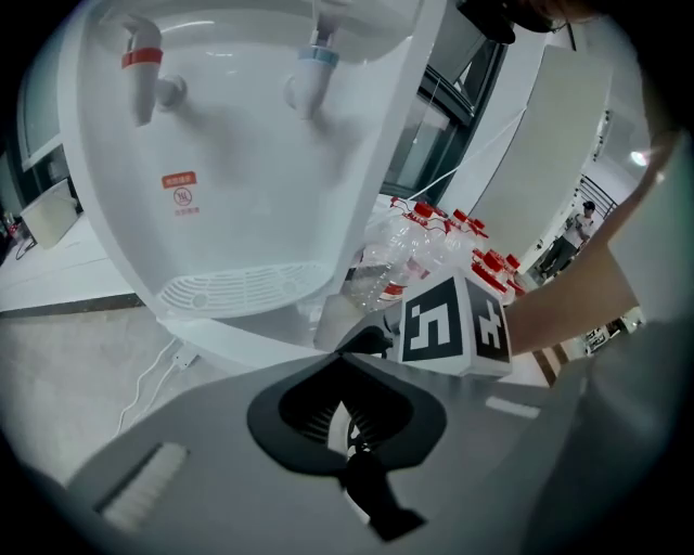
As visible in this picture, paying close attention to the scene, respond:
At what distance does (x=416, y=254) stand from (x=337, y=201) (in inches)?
18.06

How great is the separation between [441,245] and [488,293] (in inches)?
18.78

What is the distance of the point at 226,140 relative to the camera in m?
0.095

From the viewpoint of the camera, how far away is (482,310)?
0.269 feet

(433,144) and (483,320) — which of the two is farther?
(433,144)

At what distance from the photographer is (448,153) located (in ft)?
2.800

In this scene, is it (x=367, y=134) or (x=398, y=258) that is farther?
(x=398, y=258)

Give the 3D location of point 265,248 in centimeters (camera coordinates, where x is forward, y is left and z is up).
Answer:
(19.1, 9.5, 3.3)

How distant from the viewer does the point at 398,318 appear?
14.9 cm

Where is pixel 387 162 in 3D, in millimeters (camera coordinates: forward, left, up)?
(145, -46, 116)

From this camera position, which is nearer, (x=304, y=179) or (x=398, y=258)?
(x=304, y=179)

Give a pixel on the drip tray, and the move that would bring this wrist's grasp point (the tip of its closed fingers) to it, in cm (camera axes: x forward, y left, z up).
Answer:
(244, 287), offset (7.7, 13.0, 3.7)

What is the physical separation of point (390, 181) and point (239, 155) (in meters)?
1.298

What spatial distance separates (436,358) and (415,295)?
57 mm

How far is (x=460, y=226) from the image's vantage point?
0.610 metres

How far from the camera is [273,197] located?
0.496 ft

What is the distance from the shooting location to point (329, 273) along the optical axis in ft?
0.804

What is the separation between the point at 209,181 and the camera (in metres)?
0.113

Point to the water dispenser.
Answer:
[228,173]
